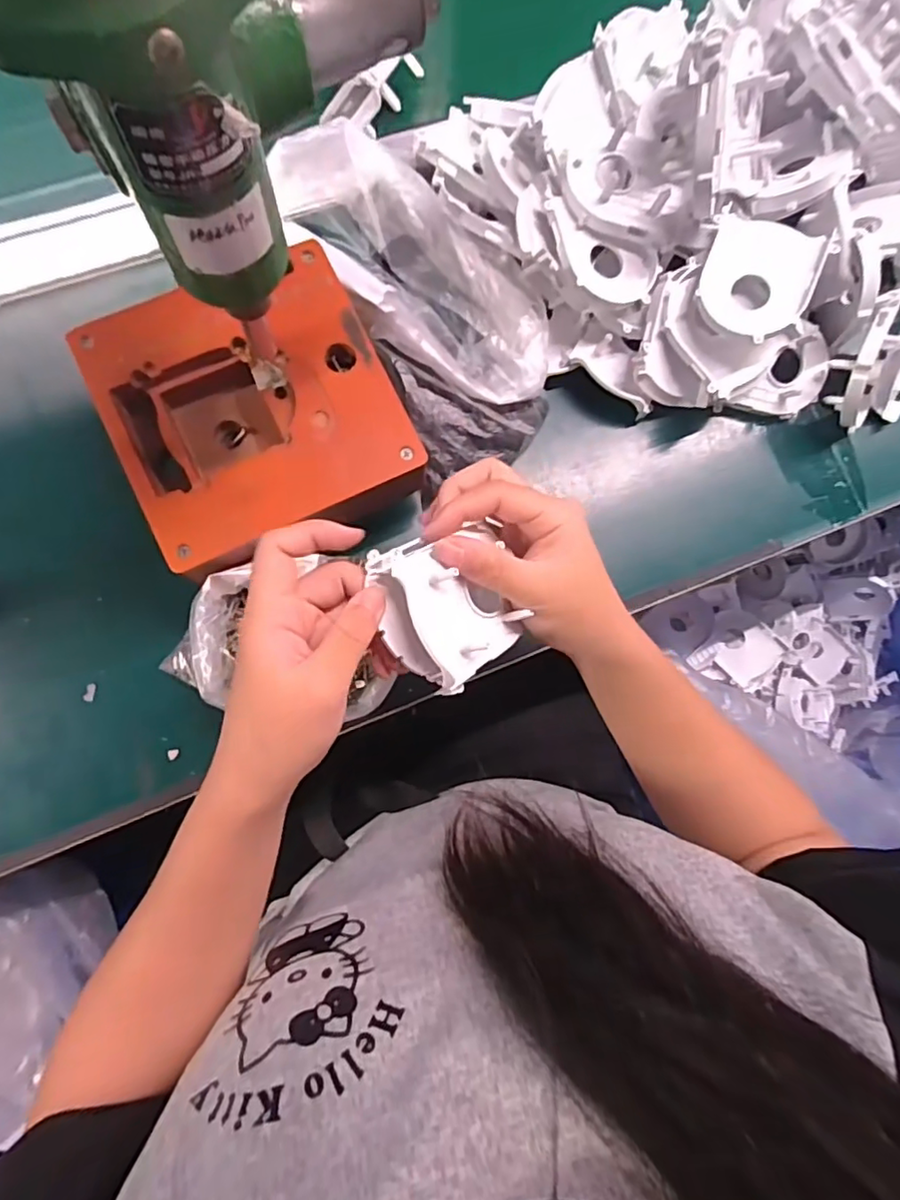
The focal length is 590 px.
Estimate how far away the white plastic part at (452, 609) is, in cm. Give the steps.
Opposite edges: (416, 539), (460, 692)
True size ~ 7.9 cm
Size in pixels = sqrt((460 - 416)**2 + (692 - 539)**2) = 159 px
Depth = focal length * true size / size in pixels = 590 * 7.9 / 159 = 29.3 cm
